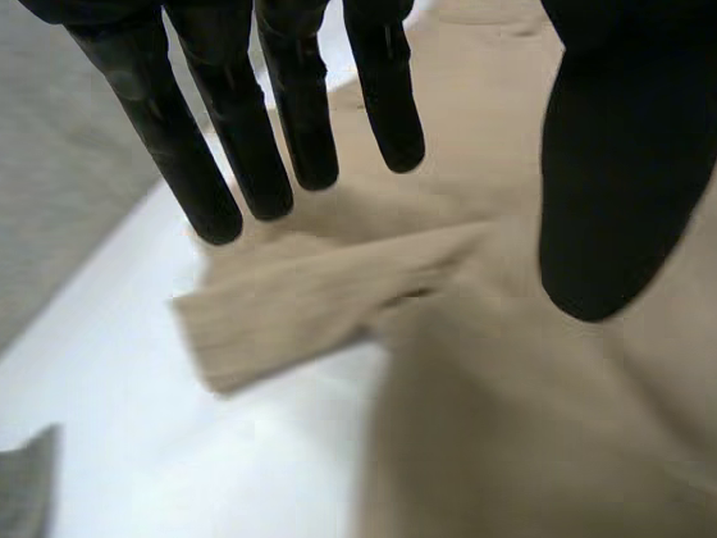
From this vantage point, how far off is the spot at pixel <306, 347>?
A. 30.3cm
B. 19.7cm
A
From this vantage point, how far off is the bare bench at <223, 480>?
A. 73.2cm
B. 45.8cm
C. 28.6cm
C
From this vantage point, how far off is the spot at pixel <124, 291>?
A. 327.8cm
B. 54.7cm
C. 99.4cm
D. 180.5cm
B
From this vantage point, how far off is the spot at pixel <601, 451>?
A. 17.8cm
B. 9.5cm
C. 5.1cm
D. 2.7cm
A
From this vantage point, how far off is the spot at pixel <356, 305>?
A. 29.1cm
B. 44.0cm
A
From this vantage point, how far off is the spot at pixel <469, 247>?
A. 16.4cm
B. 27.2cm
B
